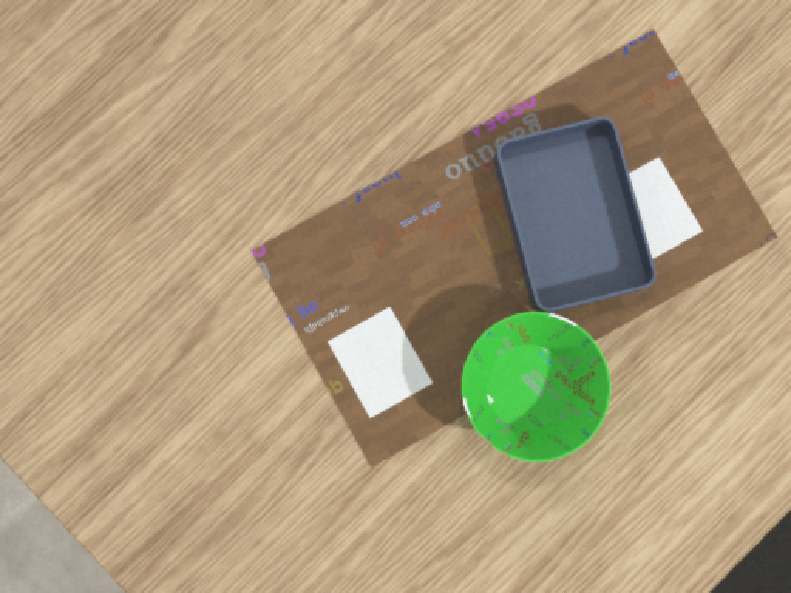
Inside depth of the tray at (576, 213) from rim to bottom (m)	0.029
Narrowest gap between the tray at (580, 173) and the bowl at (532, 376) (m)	0.014
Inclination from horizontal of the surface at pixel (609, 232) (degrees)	0
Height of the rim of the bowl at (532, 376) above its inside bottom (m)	0.051
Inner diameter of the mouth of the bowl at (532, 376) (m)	0.128
